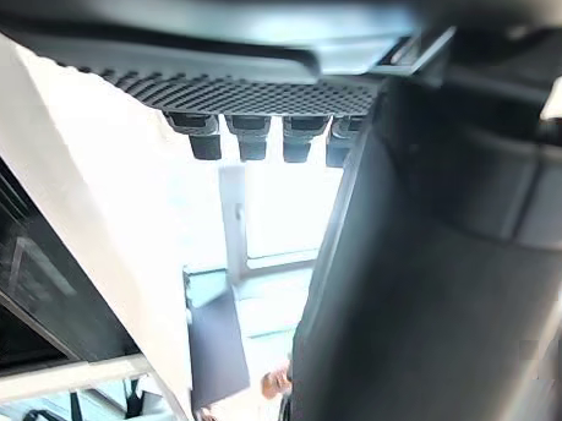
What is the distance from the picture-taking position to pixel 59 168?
247 millimetres

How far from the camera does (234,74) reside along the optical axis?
0.203 ft

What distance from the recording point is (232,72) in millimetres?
61

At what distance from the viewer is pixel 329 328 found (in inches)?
2.40

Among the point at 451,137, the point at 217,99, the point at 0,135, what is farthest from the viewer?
the point at 0,135

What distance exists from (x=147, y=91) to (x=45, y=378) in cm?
73.2

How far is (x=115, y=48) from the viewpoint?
5.4cm

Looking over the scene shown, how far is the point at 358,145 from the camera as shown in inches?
2.43

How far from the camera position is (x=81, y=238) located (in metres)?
0.311

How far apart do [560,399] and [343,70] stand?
0.278ft

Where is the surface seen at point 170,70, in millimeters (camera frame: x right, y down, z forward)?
(-18, -23, 61)

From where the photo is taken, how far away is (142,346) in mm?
535

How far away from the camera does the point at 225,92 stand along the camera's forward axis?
78 millimetres

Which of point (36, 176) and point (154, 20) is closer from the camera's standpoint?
point (154, 20)

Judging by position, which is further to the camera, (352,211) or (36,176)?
(36,176)

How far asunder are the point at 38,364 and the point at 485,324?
0.702 meters

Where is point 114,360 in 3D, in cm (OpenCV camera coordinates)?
(-28.9, 26.1, 62.7)

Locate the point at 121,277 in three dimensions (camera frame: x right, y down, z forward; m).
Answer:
(-0.165, 0.069, 0.376)

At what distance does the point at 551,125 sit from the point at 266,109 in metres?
0.059

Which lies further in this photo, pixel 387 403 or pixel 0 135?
pixel 0 135

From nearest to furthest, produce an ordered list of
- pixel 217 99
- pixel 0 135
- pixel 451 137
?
pixel 451 137, pixel 217 99, pixel 0 135

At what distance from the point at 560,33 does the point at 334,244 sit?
0.041 metres

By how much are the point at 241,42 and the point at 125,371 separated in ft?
2.458
